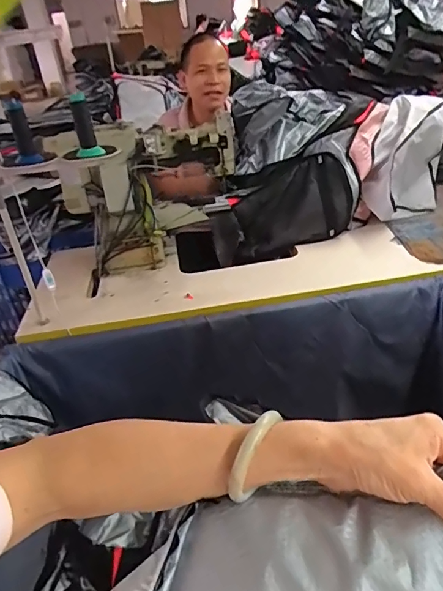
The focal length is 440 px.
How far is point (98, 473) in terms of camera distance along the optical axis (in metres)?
0.317

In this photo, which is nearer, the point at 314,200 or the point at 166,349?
the point at 166,349

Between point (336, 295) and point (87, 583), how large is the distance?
0.903 metres

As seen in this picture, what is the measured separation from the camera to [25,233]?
1.335m

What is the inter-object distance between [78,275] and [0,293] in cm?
51.9

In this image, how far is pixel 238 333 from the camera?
1.165 metres

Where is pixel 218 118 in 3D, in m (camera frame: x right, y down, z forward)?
(-0.009, -0.488, 1.218)

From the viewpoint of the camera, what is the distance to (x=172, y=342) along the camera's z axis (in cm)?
117.0

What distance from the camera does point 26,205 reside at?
140.5 centimetres

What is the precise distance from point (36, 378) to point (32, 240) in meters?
0.442

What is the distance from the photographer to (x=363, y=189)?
52.36 inches

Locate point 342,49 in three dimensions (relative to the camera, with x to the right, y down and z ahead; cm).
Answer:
(49.1, -100.1, 179.6)

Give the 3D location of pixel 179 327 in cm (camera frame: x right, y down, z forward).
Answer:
(-10.9, 8.2, 115.2)

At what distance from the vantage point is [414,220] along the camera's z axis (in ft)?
4.787

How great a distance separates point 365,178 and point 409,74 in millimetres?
725

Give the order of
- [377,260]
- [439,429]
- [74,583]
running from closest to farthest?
[439,429]
[74,583]
[377,260]

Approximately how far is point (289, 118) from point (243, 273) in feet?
1.575

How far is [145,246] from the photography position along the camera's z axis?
1347 mm

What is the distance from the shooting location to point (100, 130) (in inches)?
46.26

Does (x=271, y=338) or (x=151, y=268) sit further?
(x=151, y=268)

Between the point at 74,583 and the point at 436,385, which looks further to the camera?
the point at 436,385

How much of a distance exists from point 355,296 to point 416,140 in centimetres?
49.8

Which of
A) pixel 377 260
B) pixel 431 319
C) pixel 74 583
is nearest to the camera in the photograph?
pixel 74 583
